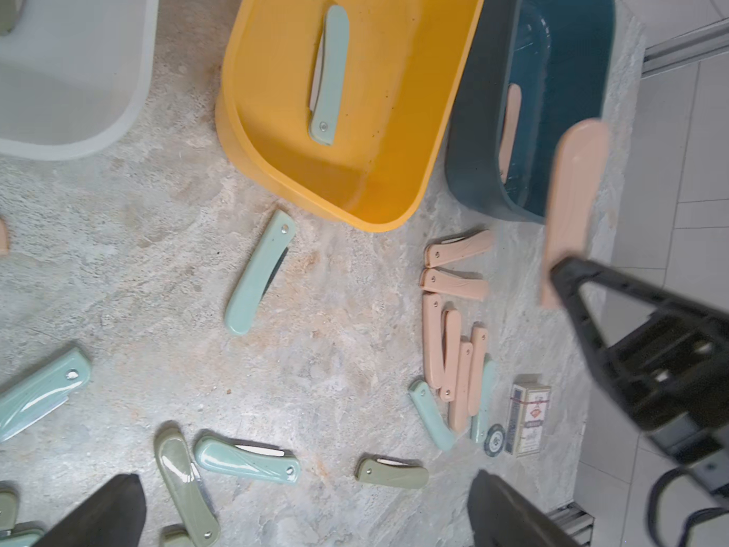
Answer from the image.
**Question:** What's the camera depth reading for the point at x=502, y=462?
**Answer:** Its depth is about 20.1 inches.

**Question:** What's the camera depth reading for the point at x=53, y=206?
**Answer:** Its depth is about 7.4 inches.

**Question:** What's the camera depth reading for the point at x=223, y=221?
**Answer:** Its depth is about 9.9 inches.

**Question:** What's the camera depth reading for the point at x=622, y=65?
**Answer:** Its depth is about 24.5 inches.

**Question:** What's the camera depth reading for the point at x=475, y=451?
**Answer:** Its depth is about 18.5 inches.

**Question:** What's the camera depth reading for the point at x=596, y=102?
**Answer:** Its depth is about 18.1 inches.

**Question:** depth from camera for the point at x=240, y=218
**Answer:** Maybe 10.2 inches.

